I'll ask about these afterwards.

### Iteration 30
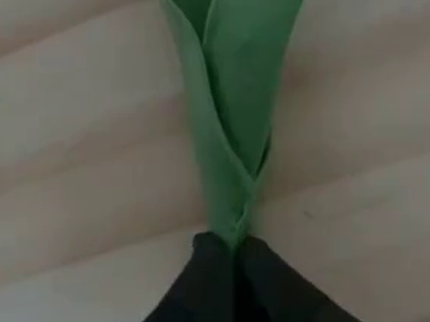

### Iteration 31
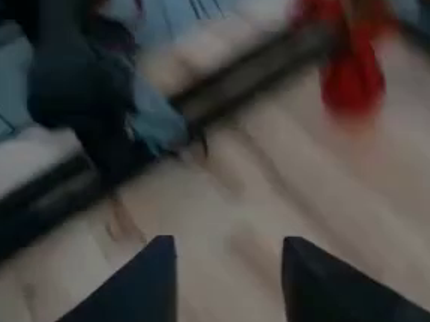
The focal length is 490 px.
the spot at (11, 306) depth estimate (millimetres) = 479
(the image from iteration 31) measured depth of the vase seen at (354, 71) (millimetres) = 516
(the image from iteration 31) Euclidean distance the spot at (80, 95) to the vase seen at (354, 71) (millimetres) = 279
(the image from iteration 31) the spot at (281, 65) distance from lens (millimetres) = 594
